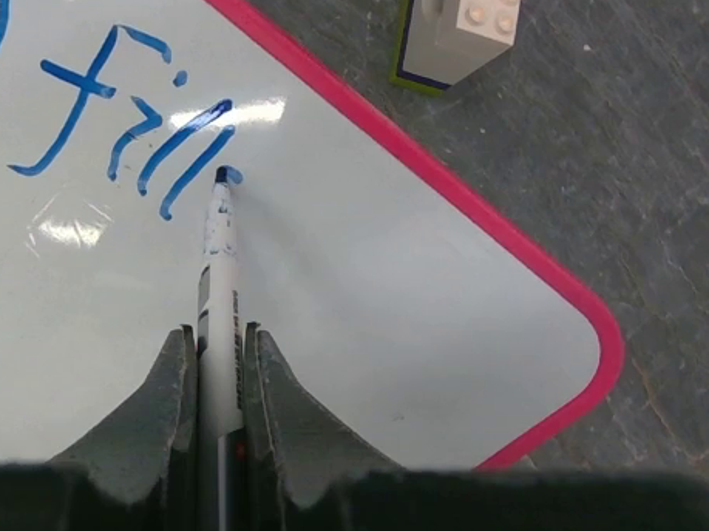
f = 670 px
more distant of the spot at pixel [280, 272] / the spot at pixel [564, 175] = The spot at pixel [564, 175]
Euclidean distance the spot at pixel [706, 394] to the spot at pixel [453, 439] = 32 centimetres
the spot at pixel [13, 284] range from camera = 20 centimetres
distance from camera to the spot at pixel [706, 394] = 47 centimetres
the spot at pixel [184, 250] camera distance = 19 centimetres
